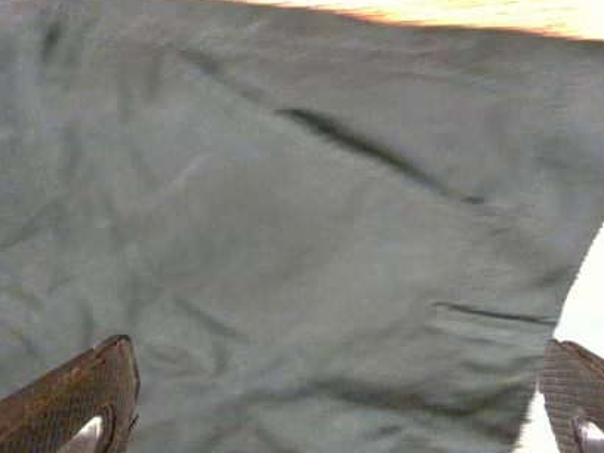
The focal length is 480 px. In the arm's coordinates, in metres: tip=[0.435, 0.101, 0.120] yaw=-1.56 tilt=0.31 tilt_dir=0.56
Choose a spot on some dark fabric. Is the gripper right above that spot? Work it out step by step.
Dark fabric: at (292, 191)
Going straight down, the gripper lands at: (396, 214)
Gap right in the image ≈ -0.050 m
Gap up in the image ≈ 0.009 m
Image right, in the arm's axes = (cos(yaw), sin(yaw)) = (cos(-1.56), sin(-1.56)) = (0.011, -1.000)
Image up, in the arm's axes = (-sin(yaw), cos(yaw)) = (1.000, 0.011)
Move = gap right × image right + gap up × image up = -0.050 × (0.011, -1.000) + 0.009 × (1.000, 0.011) = (0.008, 0.050) m
New position = tip + move = (0.435, 0.101) + (0.008, 0.050) = (0.443, 0.151) m
Length of the move = √(0.008² + 0.050²) = 0.051 m
Lined up (within 0.02 m)? 0.051 ≥ 0.02, so no
